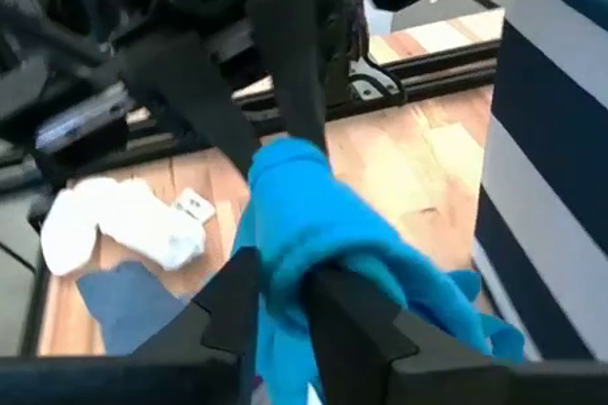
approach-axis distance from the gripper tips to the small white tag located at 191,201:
36cm.
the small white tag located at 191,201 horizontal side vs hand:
Left.
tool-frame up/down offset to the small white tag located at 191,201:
Down by 12cm.
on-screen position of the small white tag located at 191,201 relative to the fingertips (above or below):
Above.
